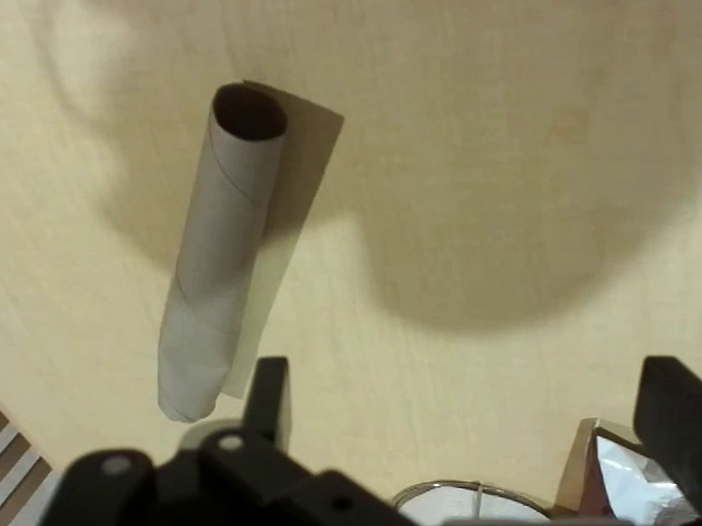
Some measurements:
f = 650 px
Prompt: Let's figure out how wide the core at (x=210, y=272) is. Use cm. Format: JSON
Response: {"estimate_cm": 4.3}

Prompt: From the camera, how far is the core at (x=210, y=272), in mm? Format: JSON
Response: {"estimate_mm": 381}

